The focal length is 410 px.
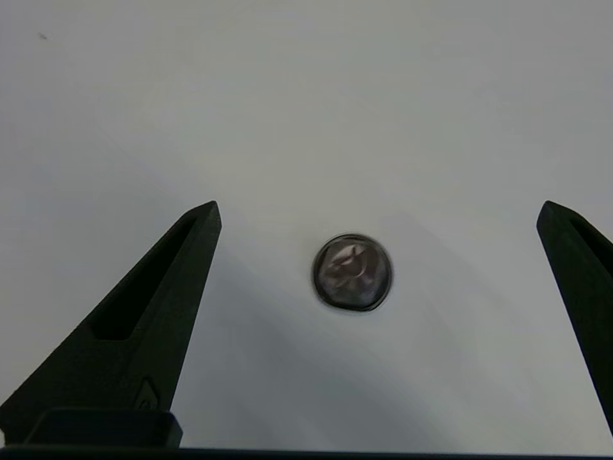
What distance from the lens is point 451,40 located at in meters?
0.22

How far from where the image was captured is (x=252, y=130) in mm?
211

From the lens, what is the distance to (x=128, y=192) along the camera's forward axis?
0.20 meters

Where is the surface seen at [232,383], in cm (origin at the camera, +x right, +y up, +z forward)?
(-3.1, -6.4, 17.5)

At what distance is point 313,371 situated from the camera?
17.4 cm

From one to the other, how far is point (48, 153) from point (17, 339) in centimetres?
9.0

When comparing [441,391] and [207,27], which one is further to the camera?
[207,27]

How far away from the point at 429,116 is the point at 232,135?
10.0 cm

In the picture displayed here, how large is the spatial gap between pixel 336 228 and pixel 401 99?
0.08 metres

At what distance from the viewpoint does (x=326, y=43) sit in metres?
0.23

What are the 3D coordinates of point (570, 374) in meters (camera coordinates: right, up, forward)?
(0.113, -0.061, 0.166)

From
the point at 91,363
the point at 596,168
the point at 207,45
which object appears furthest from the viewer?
the point at 207,45

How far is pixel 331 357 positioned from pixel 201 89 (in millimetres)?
151

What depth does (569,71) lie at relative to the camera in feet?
0.69

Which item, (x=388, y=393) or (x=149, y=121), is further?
(x=149, y=121)

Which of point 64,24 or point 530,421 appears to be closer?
point 530,421

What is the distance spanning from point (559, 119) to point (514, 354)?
0.12 metres

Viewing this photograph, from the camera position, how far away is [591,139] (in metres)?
0.20

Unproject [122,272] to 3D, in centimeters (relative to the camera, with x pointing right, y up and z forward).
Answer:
(-8.3, -1.9, 19.4)

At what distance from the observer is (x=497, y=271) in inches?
7.07

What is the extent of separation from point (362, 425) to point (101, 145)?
0.18 m

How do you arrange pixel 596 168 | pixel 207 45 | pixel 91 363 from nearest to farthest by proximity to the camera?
pixel 91 363 < pixel 596 168 < pixel 207 45

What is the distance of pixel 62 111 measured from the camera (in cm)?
22.2
